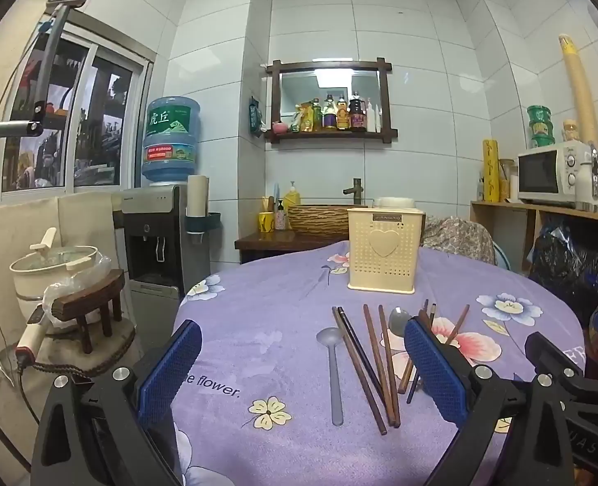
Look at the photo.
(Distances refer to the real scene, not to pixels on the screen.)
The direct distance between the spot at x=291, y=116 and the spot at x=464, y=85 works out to 1.18 metres.
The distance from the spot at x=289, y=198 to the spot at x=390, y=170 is 0.61 metres.
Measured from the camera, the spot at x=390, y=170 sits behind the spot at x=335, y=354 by 1.09 metres.
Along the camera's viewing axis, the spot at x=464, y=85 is 1.15 metres out.
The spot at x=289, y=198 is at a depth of 1.40 metres.
